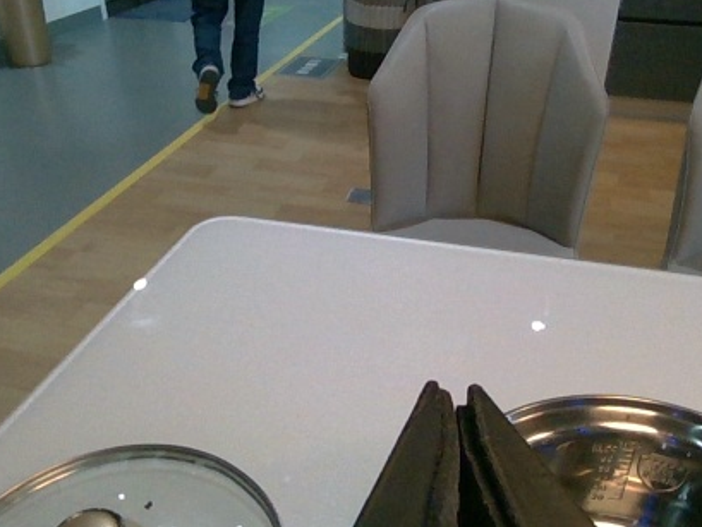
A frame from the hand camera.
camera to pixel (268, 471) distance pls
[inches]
21.6 in
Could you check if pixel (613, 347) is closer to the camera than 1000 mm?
yes
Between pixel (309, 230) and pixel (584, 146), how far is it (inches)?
26.4 in
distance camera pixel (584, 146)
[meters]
1.292 m
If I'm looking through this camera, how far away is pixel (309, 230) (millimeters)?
886 mm
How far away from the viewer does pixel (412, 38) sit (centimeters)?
137.2 cm
